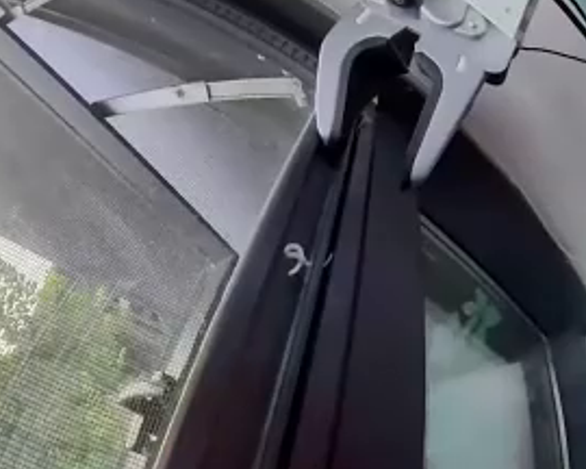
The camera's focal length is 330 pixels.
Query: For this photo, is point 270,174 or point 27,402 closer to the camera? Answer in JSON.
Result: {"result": "point 27,402"}
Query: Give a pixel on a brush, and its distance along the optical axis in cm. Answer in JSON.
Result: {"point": null, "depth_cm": null}
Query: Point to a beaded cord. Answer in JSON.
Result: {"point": null}
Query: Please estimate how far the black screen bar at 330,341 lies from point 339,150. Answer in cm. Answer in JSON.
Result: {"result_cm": 15.0}
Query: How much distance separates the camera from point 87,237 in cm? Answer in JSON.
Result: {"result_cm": 44.0}
